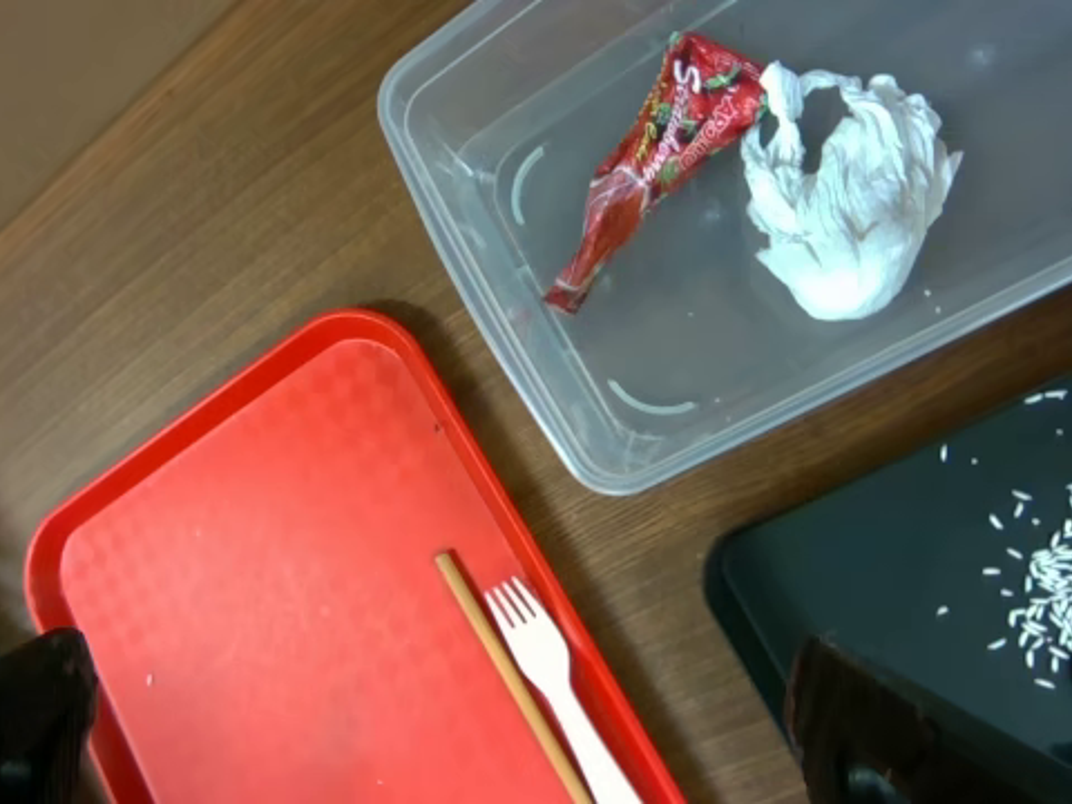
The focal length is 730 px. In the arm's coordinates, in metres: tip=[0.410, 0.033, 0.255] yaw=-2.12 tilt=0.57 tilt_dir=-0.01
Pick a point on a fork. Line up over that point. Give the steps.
Fork: at (523, 621)
Going straight down, the gripper lands at: (615, 502)
Gap right in the image ≈ -0.043 m
Gap up in the image ≈ -0.059 m
Image right, in the arm's axes = (cos(yaw), sin(yaw)) = (cos(-2.12), sin(-2.12)) = (-0.522, -0.853)
Image up, in the arm's axes = (-sin(yaw), cos(yaw)) = (0.853, -0.522)
Move = gap right × image right + gap up × image up = -0.043 × (-0.522, -0.853) + (-0.059) × (0.853, -0.522) = (-0.028, 0.067) m
Target = tip + move = (0.410, 0.033) + (-0.028, 0.067) = (0.382, 0.100) m
Length of the move = √((-0.028)² + 0.067²) = 0.073 m
Lined up already (within 0.02 m)? 0.073 ≥ 0.02, so no
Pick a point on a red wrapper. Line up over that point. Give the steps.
Red wrapper: at (702, 108)
Going straight down, the gripper lands at: (615, 502)
Gap right in the image ≈ 0.042 m
Gap up in the image ≈ 0.178 m
Image right, in the arm's axes = (cos(yaw), sin(yaw)) = (cos(-2.12), sin(-2.12)) = (-0.522, -0.853)
Image up, in the arm's axes = (-sin(yaw), cos(yaw)) = (0.853, -0.522)
Move = gap right × image right + gap up × image up = 0.042 × (-0.522, -0.853) + 0.178 × (0.853, -0.522) = (0.130, -0.129) m
Target = tip + move = (0.410, 0.033) + (0.130, -0.129) = (0.540, -0.096) m
Length of the move = √(0.130² + (-0.129)²) = 0.183 m
Lined up already (within 0.02 m)? 0.183 ≥ 0.02, so no
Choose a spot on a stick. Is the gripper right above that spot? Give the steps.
Stick: at (450, 568)
Going straight down, the gripper lands at: (615, 502)
Gap right in the image ≈ -0.081 m
Gap up in the image ≈ -0.036 m
Image right, in the arm's axes = (cos(yaw), sin(yaw)) = (cos(-2.12), sin(-2.12)) = (-0.522, -0.853)
Image up, in the arm's axes = (-sin(yaw), cos(yaw)) = (0.853, -0.522)
Move = gap right × image right + gap up × image up = -0.081 × (-0.522, -0.853) + (-0.036) × (0.853, -0.522) = (0.012, 0.088) m
Target = tip + move = (0.410, 0.033) + (0.012, 0.088) = (0.422, 0.121) m
Length of the move = √(0.012² + 0.088²) = 0.089 m
Lined up (within 0.02 m)? 0.089 ≥ 0.02, so no
